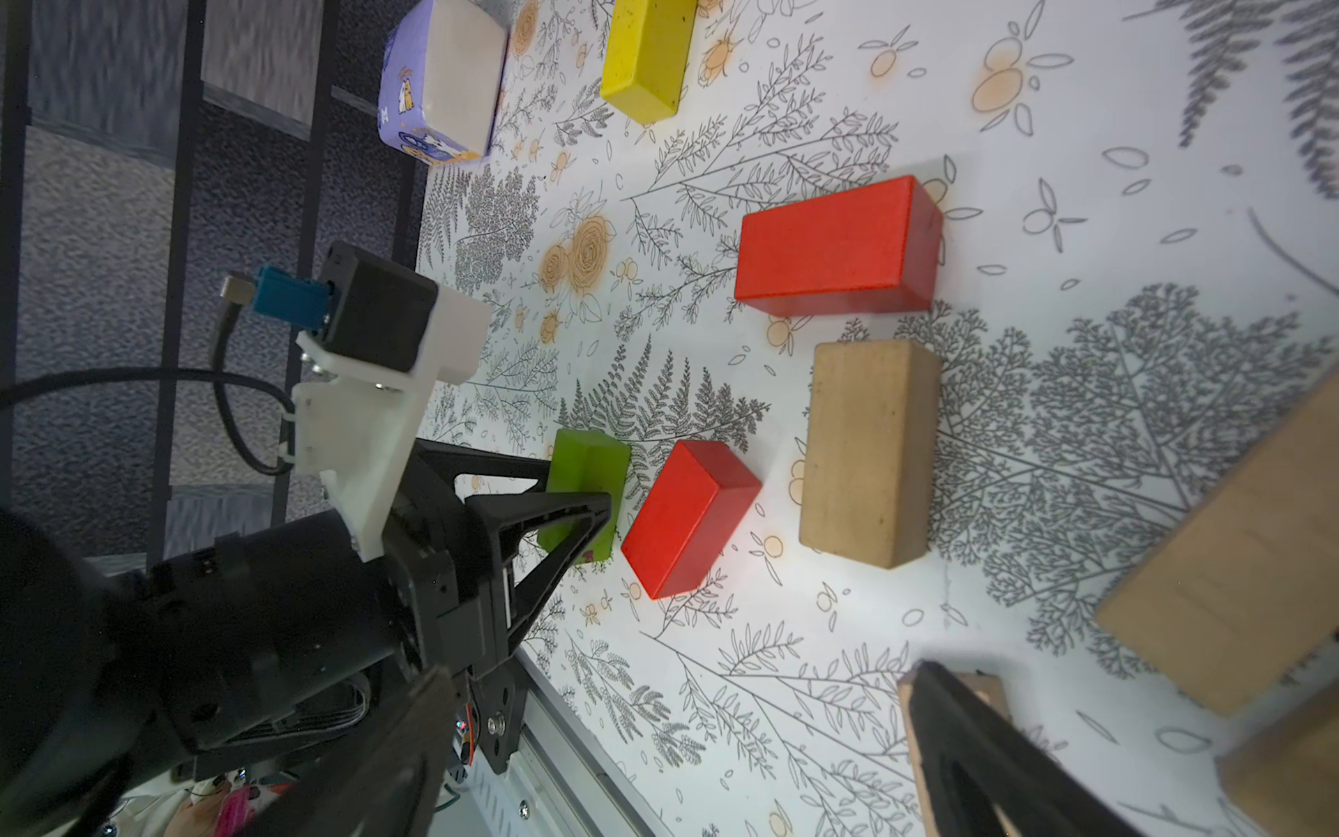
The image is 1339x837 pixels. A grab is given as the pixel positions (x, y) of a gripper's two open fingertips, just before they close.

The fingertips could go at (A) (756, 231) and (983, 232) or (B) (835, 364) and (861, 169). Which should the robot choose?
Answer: A

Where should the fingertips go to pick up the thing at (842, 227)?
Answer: [[743, 318], [978, 186]]

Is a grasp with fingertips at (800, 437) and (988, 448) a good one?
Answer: Yes

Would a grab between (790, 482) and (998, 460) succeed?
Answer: Yes

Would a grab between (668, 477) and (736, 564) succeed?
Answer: Yes

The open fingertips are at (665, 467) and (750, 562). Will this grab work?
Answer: Yes

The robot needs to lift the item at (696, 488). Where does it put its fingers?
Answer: [[653, 474], [748, 585]]

